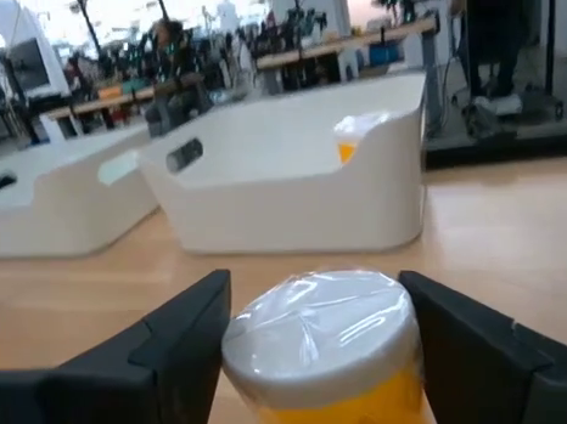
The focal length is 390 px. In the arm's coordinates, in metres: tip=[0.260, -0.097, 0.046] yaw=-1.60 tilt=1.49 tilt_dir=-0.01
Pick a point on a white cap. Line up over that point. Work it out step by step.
White cap: pixel (320, 326)
Where the gripper would land: below the picture
Offset right in the picture ≈ 0.000 m
Offset up in the picture ≈ -0.023 m (measured parallel to the ground, though from here the point appears above the landing spot)
Picture right, in the arm's axes = (cos(yaw), sin(yaw)) = (cos(-1.60), sin(-1.60)) = (-0.029, -1.000)
Picture up, in the arm's axes = (-sin(yaw), cos(yaw)) = (1.000, -0.029)
Move = offset right × picture right + offset up × picture up = 0.000 × (-0.029, -1.000) + (-0.023) × (1.000, -0.029) = (-0.023, 0.001) m
New position = tip + move = (0.260, -0.097) + (-0.023, 0.001) = (0.237, -0.096) m
Distance to move = √((-0.023)² + 0.001²) = 0.023 m
Lined up to begin with (within 0.02 m)? 0.023 ≥ 0.02, so no
